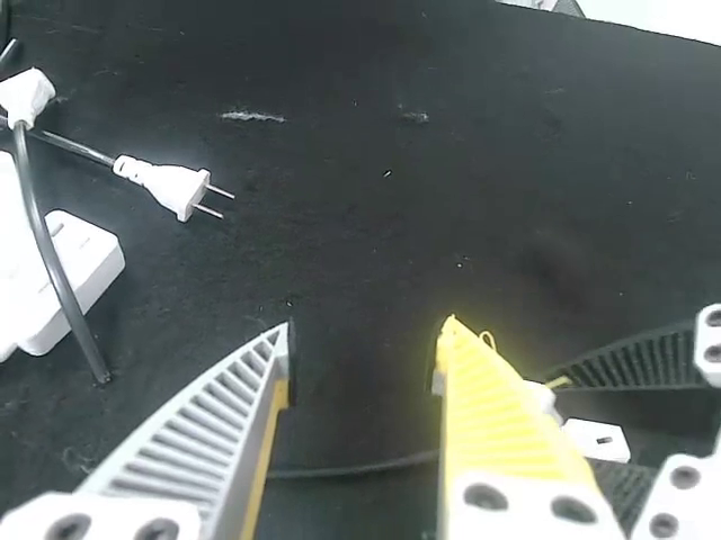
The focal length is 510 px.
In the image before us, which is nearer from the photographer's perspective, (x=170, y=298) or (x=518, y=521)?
(x=518, y=521)

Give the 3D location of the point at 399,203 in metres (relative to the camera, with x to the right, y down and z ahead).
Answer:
(0.027, -0.031, 0.266)

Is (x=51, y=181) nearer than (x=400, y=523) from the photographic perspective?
No

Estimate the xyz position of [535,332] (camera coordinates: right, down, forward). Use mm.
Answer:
(86, 32, 234)

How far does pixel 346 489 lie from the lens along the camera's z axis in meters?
0.180

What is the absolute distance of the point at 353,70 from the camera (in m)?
0.328

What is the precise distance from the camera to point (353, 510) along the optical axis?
176mm

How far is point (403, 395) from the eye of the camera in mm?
204

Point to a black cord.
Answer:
(348, 470)

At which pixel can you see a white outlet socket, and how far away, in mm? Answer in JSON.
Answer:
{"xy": [87, 257], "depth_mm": 189}

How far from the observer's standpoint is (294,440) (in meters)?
0.186

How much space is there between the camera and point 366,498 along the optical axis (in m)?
0.179

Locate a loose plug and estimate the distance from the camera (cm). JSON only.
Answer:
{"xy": [170, 188], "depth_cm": 22.6}

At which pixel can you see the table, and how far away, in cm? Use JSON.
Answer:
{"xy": [451, 135], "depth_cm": 30.8}

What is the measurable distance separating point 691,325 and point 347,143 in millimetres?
195

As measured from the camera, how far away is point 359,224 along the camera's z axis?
0.252 m

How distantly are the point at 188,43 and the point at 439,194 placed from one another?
0.177 meters

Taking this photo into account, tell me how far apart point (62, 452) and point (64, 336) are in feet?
0.138

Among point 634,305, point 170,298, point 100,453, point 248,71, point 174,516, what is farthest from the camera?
point 248,71

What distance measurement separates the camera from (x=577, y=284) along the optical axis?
257 millimetres

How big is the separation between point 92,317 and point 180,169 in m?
0.077
